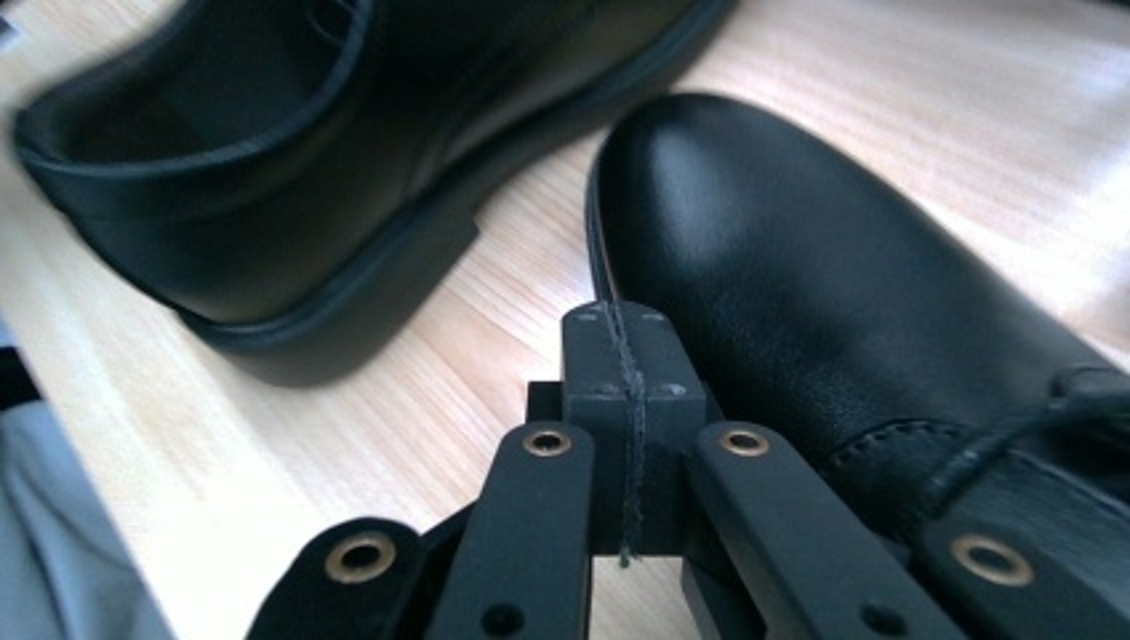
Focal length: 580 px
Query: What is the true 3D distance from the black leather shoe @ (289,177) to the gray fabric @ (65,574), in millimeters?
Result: It comes to 162 millimetres.
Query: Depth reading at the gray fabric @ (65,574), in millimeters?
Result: About 190 millimetres.
